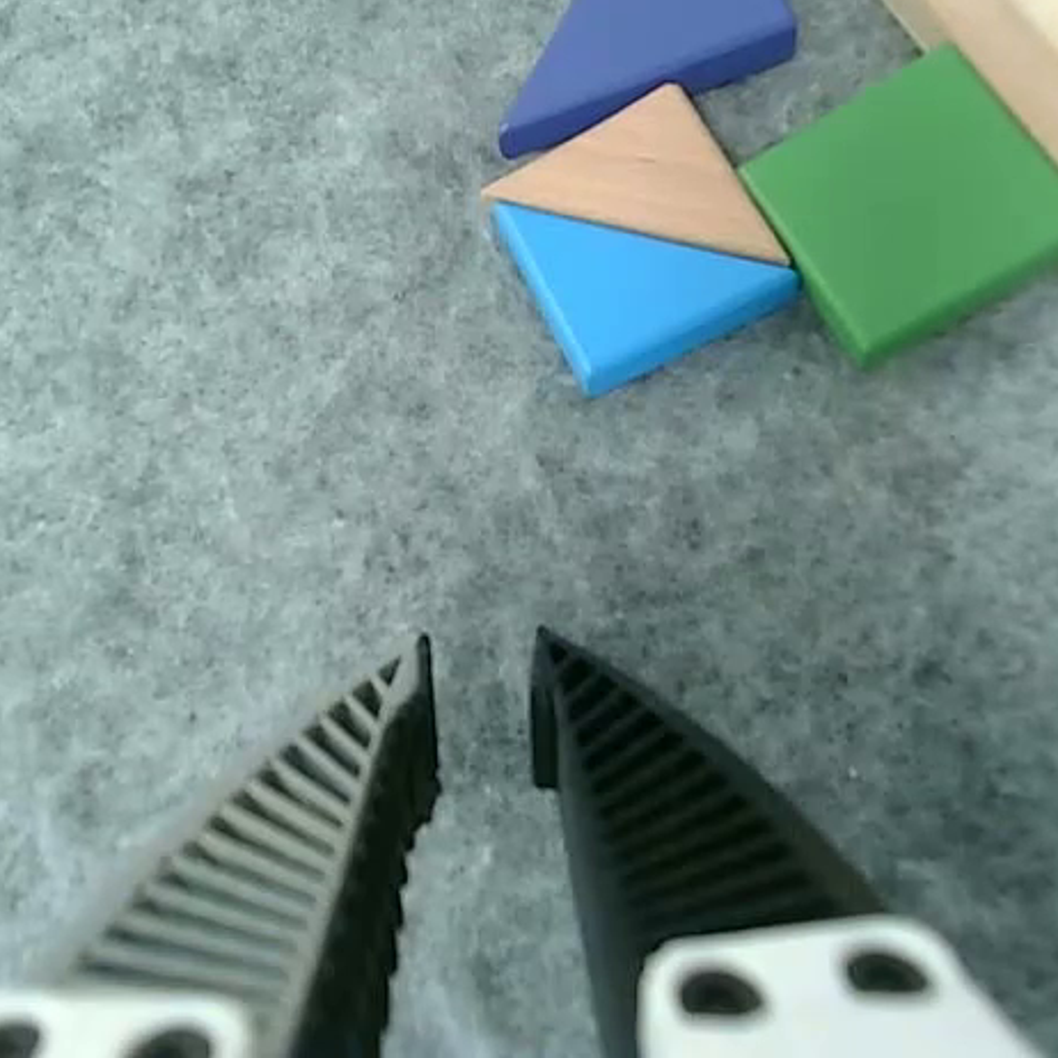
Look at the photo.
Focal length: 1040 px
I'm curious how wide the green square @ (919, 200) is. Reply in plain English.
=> My estimate is 3.7 cm.
